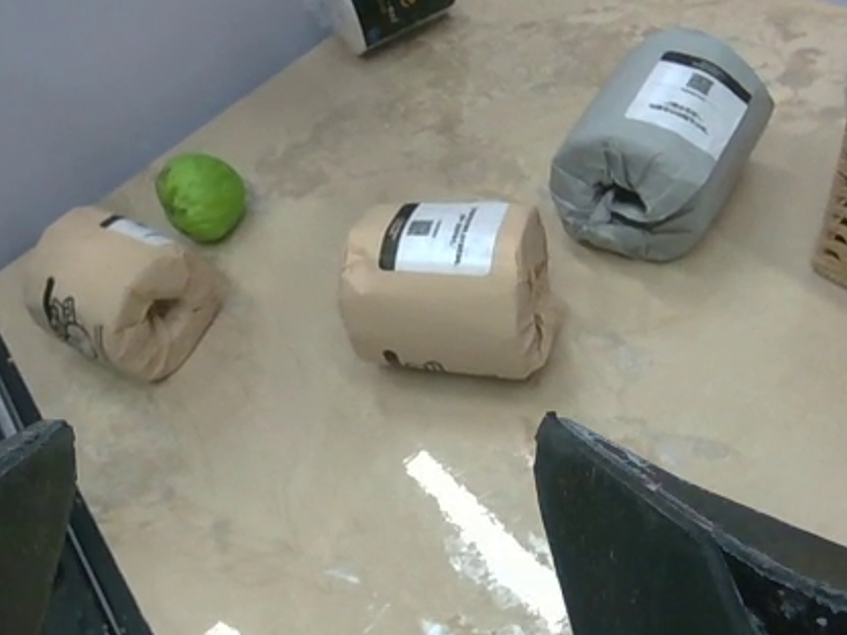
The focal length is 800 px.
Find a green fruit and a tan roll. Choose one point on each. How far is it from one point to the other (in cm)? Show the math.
Green fruit: pixel (200, 188), depth ≈ 65.8 cm
Tan roll: pixel (133, 296), depth ≈ 56.6 cm
Offset in the image plane ≈ 10.0 cm
Depth offset = 65.8 − 56.6 = 9.2 cm
Straight-line distance = √(offset in the image plane² + depth offset²) = √(10.0² + 9.2²) = 13.6 cm
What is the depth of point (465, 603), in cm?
45.6
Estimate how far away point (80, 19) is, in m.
0.729
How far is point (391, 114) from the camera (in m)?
0.728
